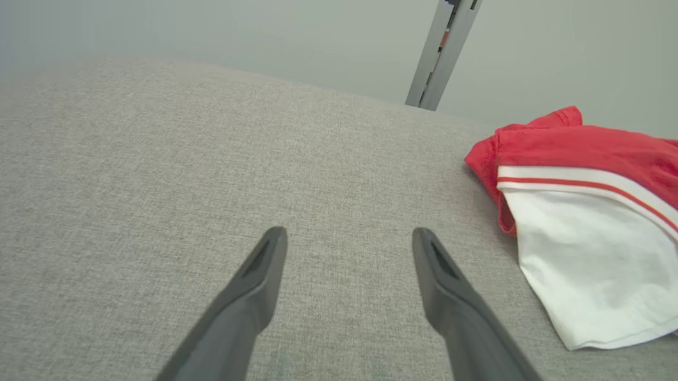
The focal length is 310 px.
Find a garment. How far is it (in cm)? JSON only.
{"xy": [617, 199], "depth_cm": 19.8}
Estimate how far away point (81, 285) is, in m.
0.148
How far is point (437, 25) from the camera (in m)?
0.601
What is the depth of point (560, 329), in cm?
18.2
